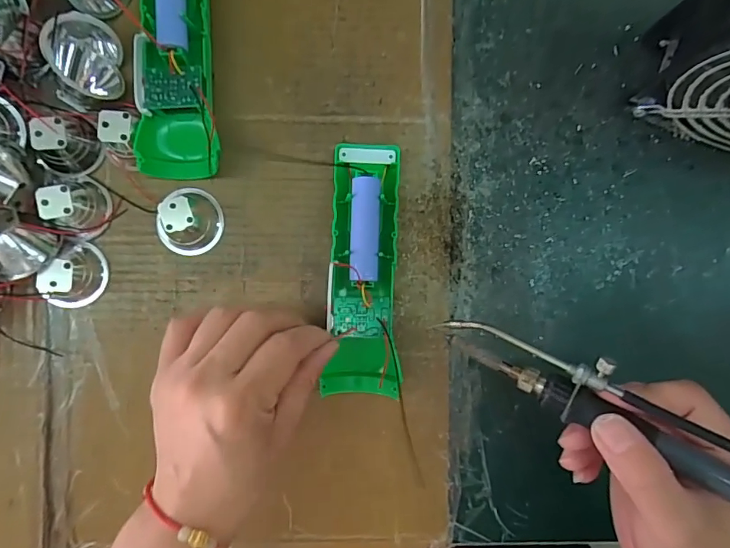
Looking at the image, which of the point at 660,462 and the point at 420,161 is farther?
the point at 420,161

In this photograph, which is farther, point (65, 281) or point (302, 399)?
point (65, 281)

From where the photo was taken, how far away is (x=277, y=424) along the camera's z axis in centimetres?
23.7

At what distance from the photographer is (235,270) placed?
1.022 ft

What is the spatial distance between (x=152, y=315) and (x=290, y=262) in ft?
0.322

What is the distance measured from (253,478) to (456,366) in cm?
15.8

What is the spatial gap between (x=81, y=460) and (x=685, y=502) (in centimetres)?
34.8

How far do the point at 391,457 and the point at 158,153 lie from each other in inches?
9.81

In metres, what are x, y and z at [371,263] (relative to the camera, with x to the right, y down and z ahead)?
(0.004, -0.006, 0.286)

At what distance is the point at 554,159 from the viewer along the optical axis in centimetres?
31.3

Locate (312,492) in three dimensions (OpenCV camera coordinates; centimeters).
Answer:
(-3.6, 15.1, 31.9)

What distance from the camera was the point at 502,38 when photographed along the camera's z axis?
0.307m

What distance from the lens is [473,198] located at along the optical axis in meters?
0.316

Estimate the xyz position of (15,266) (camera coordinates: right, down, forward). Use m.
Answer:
(-0.206, -0.005, 0.274)

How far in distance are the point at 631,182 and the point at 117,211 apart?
344 mm

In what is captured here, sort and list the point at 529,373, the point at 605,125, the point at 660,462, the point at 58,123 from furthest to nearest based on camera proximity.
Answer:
the point at 605,125
the point at 58,123
the point at 529,373
the point at 660,462

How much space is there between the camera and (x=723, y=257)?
31.6cm

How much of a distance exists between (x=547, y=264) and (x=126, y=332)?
29.0cm

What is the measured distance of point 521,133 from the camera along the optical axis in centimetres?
31.2

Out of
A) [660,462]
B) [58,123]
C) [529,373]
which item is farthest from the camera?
[58,123]

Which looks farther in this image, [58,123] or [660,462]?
[58,123]

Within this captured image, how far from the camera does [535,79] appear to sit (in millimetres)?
308

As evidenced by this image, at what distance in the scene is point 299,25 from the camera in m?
0.299
